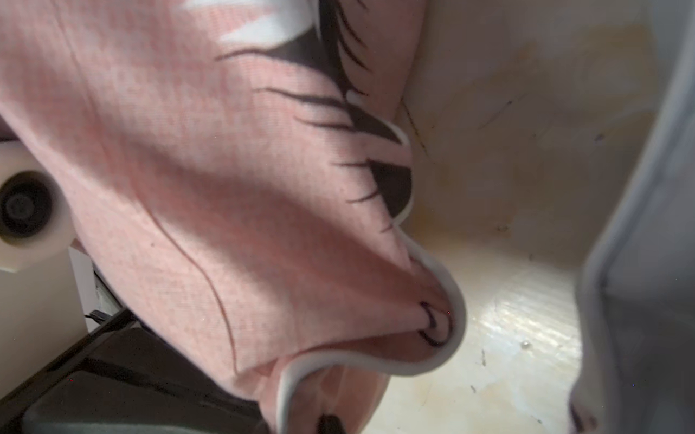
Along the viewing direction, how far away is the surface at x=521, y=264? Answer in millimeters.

133 millimeters

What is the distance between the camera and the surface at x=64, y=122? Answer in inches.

2.5 inches

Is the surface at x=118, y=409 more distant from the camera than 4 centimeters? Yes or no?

Yes

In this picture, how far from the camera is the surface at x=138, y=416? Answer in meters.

0.093 meters

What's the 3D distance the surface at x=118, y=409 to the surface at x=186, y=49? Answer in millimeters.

93 millimeters

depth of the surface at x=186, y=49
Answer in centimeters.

6.3 centimeters

